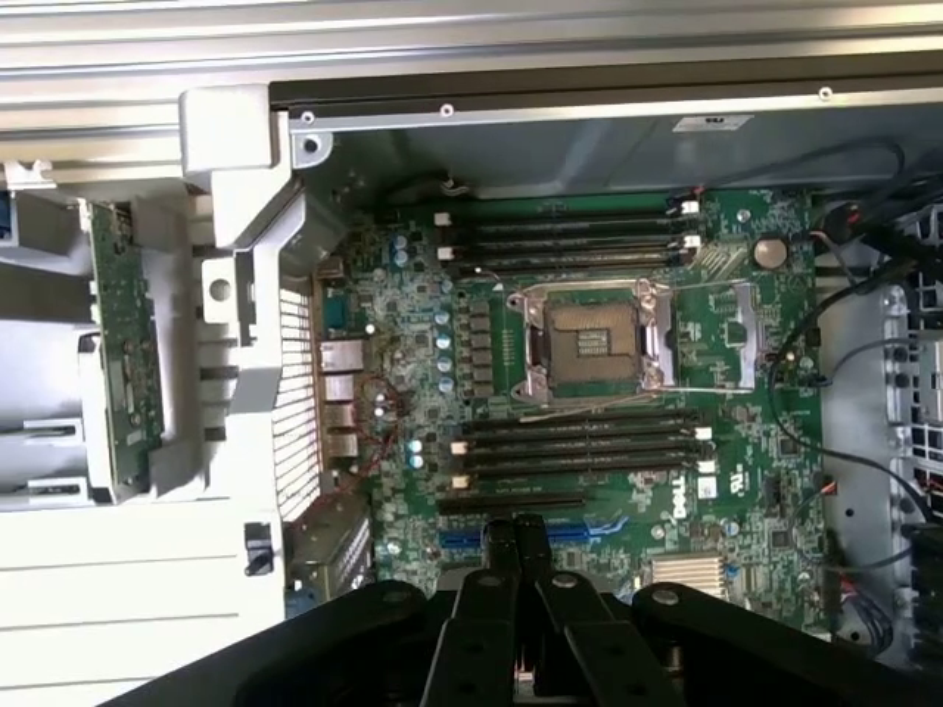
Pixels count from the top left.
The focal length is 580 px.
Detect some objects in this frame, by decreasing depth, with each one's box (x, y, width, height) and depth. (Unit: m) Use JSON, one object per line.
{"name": "green circuit board", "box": [323, 190, 502, 442], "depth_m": 0.358}
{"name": "black memory slot", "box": [467, 454, 227, 25], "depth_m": 0.357}
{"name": "black memory slot", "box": [463, 407, 235, 28], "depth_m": 0.357}
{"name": "black memory slot", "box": [436, 492, 150, 24], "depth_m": 0.357}
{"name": "green motherboard", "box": [320, 190, 505, 442], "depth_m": 0.357}
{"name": "black memory slot", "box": [463, 420, 228, 29], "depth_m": 0.357}
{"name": "blue expansion slot", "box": [439, 523, 152, 26], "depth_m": 0.356}
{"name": "black memory slot", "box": [457, 256, 221, 22], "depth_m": 0.356}
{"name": "black memory slot", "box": [461, 437, 237, 36], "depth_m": 0.356}
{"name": "black memory slot", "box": [457, 242, 219, 23], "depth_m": 0.356}
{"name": "black memory slot", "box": [452, 209, 226, 21], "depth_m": 0.355}
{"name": "black memory slot", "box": [446, 224, 233, 23], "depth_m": 0.354}
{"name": "green circuit board", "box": [83, 202, 81, 290], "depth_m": 0.320}
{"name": "black cable", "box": [701, 137, 205, 53], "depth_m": 0.265}

